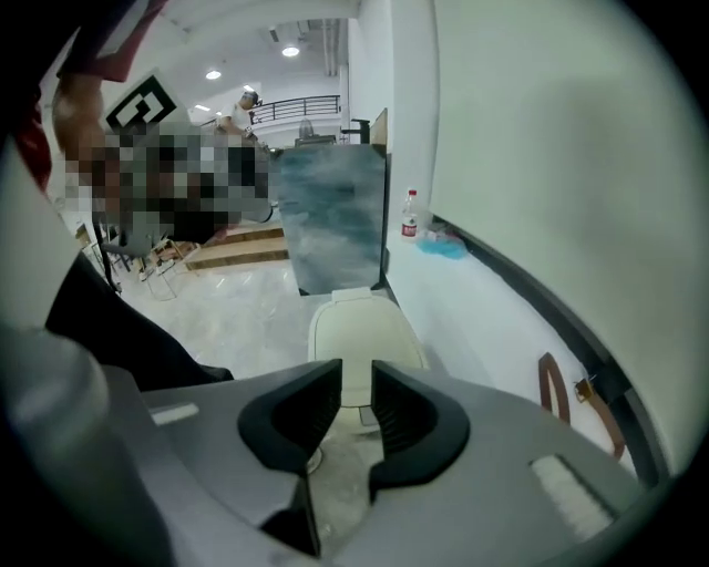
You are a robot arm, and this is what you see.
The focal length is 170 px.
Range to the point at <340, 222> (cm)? around 78.7 centimeters
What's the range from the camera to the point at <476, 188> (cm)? around 44.8 centimeters
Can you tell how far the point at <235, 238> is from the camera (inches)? around 60.4 inches
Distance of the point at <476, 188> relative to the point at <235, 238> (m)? around 2.015 meters
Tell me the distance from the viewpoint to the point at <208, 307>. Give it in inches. around 36.5 inches
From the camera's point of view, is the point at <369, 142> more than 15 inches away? yes
